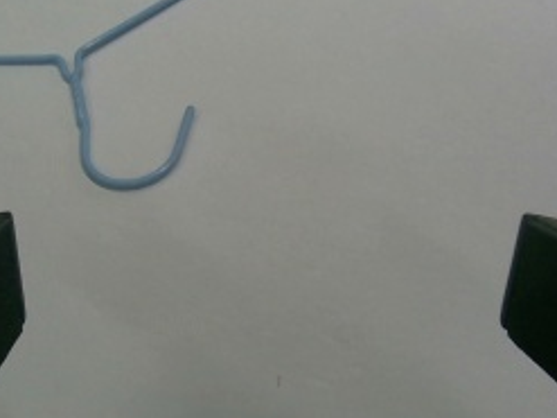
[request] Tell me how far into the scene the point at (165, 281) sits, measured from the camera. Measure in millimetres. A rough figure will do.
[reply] 199
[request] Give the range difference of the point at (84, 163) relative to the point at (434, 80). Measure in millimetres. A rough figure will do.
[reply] -43
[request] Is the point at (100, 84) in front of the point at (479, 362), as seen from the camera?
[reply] No.
